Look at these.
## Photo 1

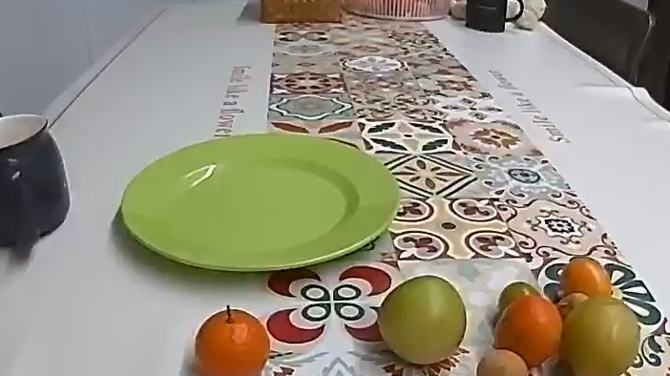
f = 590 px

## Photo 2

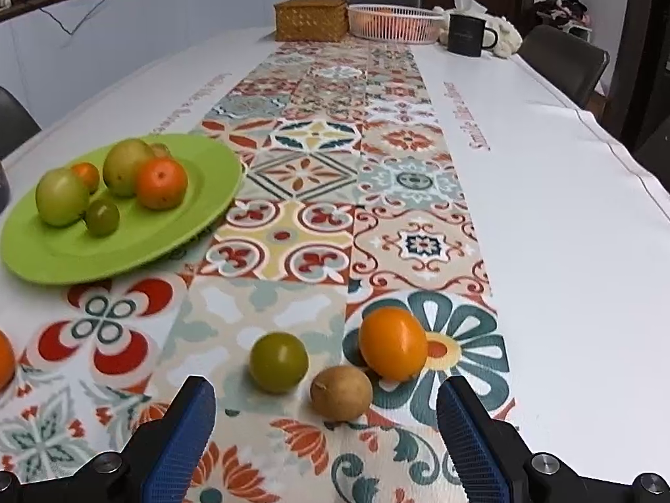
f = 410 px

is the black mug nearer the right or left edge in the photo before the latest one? left
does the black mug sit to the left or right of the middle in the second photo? right
